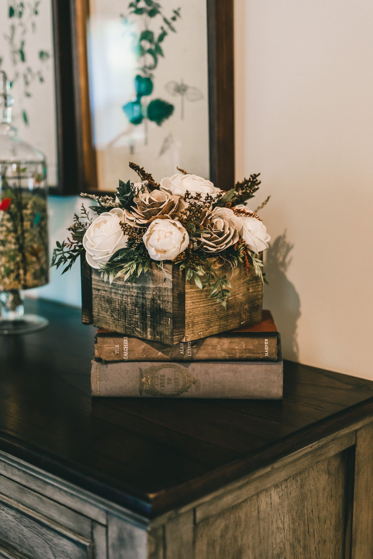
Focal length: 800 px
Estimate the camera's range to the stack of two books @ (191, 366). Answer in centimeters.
90.8
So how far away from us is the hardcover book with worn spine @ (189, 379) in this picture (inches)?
35.9
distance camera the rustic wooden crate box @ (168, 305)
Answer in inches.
34.3
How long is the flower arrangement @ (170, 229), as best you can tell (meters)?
0.229
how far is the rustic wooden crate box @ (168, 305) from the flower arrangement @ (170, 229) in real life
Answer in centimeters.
8.6
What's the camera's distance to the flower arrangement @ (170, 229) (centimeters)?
84.4
